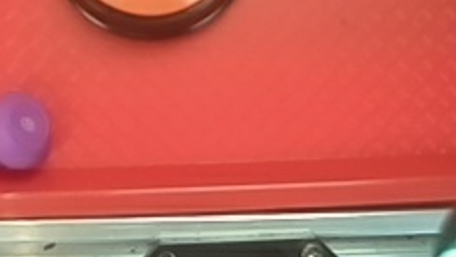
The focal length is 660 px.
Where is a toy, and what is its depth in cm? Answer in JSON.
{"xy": [12, 130], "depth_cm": 26.5}
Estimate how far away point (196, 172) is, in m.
0.282
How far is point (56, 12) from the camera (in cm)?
29.0
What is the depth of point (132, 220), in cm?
27.5
